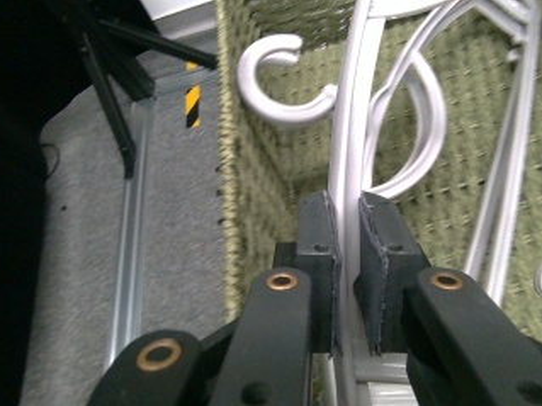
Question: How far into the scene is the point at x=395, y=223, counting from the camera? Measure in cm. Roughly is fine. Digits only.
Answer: 9

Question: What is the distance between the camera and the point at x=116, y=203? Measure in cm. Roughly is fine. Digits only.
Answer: 117

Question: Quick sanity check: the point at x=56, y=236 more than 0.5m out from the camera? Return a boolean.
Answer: True

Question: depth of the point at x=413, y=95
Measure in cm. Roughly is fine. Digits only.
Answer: 24

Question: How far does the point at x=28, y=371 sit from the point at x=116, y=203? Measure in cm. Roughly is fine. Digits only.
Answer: 49

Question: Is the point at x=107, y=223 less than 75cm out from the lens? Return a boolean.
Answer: False

